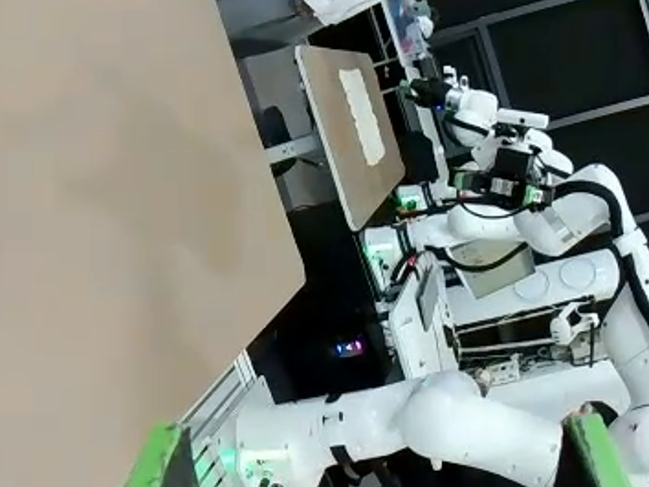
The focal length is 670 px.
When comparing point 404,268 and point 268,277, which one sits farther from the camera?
point 404,268

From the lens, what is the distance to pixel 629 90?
13.180 ft

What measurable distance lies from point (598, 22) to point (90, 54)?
157.81 inches

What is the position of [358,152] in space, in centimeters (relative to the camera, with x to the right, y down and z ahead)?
(11.3, -30.9, 224.9)

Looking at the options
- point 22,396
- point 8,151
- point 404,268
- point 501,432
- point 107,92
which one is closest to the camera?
point 22,396

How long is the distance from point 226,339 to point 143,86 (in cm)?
34.3

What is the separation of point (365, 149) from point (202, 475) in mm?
1625

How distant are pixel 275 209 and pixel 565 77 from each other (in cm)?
355.2

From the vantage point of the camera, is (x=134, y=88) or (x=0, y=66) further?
(x=134, y=88)

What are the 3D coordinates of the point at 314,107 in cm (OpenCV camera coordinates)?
(-3.3, -39.7, 190.8)

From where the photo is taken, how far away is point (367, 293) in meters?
2.055

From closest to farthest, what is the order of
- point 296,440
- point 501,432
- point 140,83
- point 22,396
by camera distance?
point 22,396, point 140,83, point 501,432, point 296,440

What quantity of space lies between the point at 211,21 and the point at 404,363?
4.323 feet

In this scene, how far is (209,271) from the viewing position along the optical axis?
864mm

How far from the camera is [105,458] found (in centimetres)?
57.3

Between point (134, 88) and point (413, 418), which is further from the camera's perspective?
point (413, 418)

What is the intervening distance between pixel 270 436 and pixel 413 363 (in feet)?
3.814

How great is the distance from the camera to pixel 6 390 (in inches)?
19.11

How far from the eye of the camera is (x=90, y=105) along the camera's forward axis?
0.692 metres

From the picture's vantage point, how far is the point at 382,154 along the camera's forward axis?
2.632 meters

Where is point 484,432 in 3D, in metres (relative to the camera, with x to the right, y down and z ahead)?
(0.230, 0.276, 0.919)

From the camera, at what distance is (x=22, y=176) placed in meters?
0.568

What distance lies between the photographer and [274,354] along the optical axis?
2644mm
